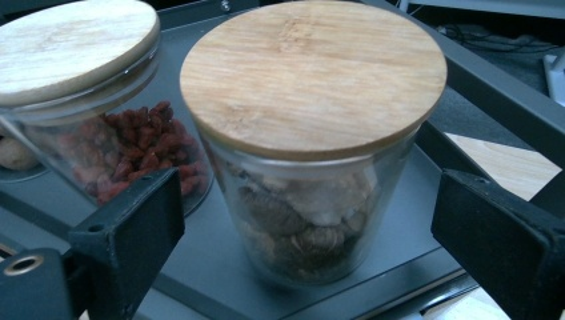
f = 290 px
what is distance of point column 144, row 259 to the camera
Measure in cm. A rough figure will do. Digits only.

7

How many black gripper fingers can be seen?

Two

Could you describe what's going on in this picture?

Clear jars with wooden lids stand on a dark grey metal surface, one holding small red dried pieces and another holding brownish, wrinkled dried pieces. Two black gripper fingers reach in from the lower left and right, on either side of the nearer jar. Part of the floor and some cables can be seen in the background.

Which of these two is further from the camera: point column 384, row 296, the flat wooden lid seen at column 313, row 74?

point column 384, row 296

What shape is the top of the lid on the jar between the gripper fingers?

The top of the lid is round and flat.

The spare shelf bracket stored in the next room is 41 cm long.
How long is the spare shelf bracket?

The spare shelf bracket is 41 cm long.

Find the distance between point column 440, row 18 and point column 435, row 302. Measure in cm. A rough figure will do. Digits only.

204

